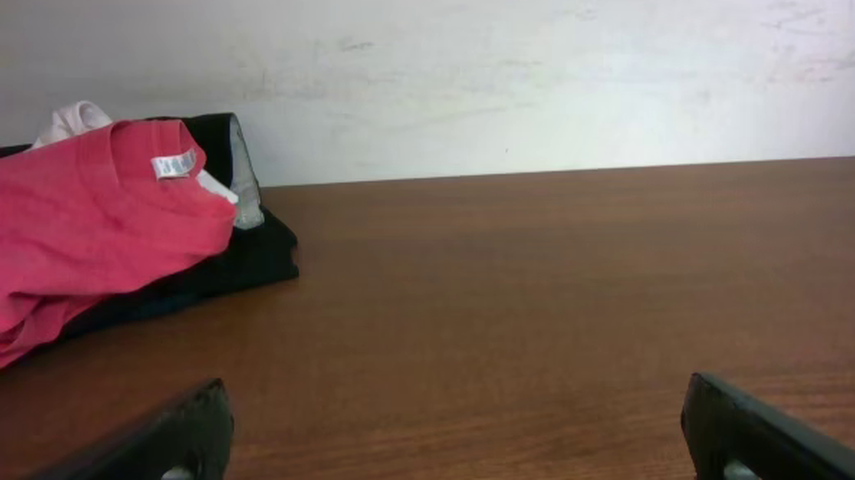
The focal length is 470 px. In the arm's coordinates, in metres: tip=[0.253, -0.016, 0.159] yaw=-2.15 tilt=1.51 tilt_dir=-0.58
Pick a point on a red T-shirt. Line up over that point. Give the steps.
Red T-shirt: at (99, 227)
Where the gripper would land: below the image
Error right in the image ≈ -0.266 m
Error up in the image ≈ 0.233 m
Image right, in the arm's axes = (cos(yaw), sin(yaw)) = (cos(-2.15), sin(-2.15)) = (-0.547, -0.837)
Image up, in the arm's axes = (-sin(yaw), cos(yaw)) = (0.837, -0.547)
Move = error right × image right + error up × image up = -0.266 × (-0.547, -0.837) + 0.233 × (0.837, -0.547) = (0.341, 0.095) m
New position = tip + move = (0.253, -0.016) + (0.341, 0.095) = (0.594, 0.079) m
Distance to move = √(0.341² + 0.095²) = 0.354 m
Lined up to begin with (within 0.02 m)? 0.354 ≥ 0.02, so no
